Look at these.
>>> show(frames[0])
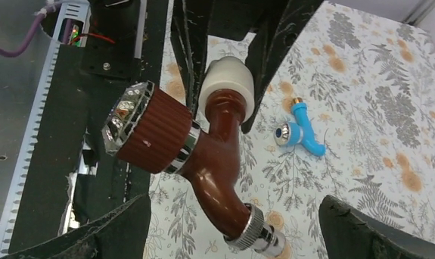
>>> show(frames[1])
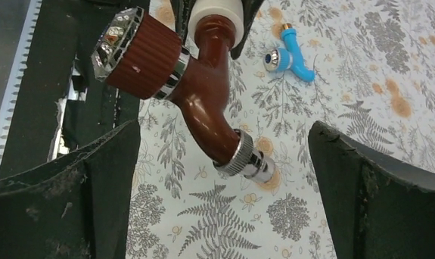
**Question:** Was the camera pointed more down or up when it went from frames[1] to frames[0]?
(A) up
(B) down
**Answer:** (A) up

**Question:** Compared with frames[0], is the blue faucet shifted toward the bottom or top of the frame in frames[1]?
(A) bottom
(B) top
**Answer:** (B) top

